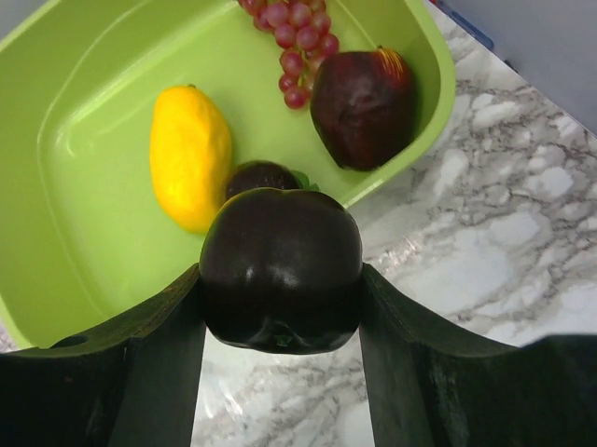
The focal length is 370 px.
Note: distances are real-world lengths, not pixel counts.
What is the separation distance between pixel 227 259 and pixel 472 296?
0.695ft

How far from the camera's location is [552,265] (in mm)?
255

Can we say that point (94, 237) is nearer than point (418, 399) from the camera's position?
No

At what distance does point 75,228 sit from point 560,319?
1.332ft

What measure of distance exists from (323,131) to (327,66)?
43 mm

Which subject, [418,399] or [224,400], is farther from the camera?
[224,400]

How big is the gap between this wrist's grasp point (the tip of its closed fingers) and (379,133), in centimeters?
13.7

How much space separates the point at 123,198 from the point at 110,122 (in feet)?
0.270

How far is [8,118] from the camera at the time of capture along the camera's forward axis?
32.7 cm

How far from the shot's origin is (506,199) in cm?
26.9

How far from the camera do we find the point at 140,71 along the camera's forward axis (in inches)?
14.10

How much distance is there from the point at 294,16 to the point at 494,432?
0.309 metres

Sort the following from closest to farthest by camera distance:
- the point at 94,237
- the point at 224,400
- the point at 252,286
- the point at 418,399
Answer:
1. the point at 418,399
2. the point at 252,286
3. the point at 224,400
4. the point at 94,237

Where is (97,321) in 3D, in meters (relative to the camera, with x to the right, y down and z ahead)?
(-0.169, 0.080, 0.301)

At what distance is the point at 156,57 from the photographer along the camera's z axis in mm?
356

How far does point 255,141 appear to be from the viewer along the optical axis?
1.048ft

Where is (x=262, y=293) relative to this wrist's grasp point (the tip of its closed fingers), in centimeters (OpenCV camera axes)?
(-0.6, 0.1, -3.8)

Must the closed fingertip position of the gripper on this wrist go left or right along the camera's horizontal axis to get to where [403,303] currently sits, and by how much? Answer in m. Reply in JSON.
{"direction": "right", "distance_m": 0.034}

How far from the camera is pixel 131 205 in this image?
13.30 inches

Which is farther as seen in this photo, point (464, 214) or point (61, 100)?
point (61, 100)

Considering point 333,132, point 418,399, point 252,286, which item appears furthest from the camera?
point 333,132

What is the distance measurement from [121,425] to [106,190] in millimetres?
325

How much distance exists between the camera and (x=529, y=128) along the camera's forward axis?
27.3 centimetres

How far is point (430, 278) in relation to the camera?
27.2cm

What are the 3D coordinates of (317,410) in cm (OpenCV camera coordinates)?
(1.2, 14.0, 27.5)

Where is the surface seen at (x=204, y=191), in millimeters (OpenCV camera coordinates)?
(-73, -26, 276)

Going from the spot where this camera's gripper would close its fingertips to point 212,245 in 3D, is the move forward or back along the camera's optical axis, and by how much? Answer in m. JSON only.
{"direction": "back", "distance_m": 0.025}
